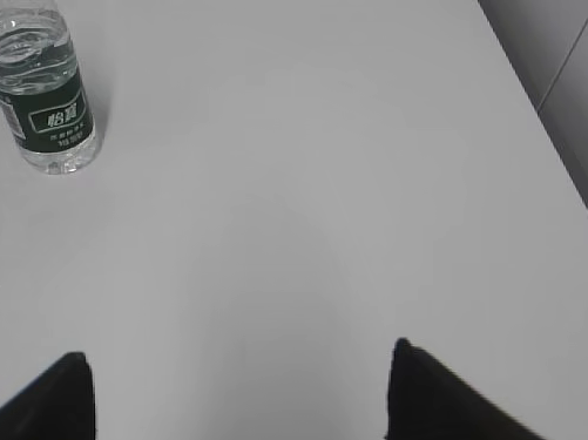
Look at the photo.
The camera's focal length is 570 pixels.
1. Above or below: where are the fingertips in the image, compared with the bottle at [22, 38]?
Below.
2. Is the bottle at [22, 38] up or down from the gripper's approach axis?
Up.
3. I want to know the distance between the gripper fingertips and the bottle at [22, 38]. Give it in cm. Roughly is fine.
About 32 centimetres.
